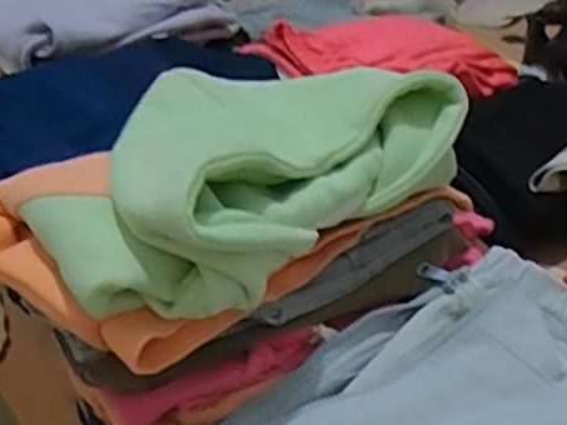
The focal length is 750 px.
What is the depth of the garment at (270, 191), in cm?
52.7
